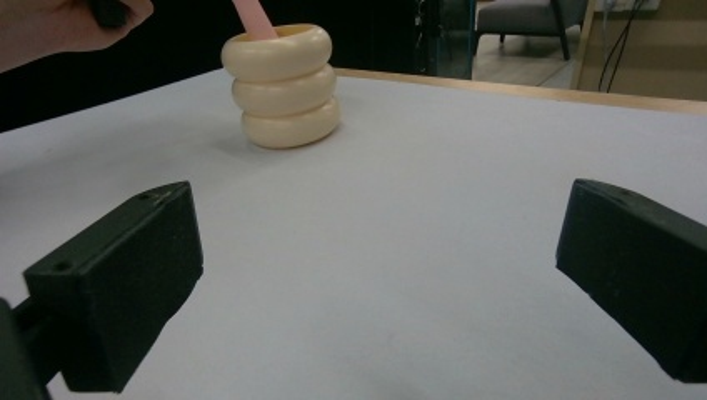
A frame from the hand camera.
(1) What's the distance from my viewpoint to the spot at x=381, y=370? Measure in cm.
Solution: 15.2
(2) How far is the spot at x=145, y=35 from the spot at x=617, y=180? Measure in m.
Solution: 0.917
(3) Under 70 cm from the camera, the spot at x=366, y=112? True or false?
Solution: True.
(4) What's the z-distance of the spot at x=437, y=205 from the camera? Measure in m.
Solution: 0.247
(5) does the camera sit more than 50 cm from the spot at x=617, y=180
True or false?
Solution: False.
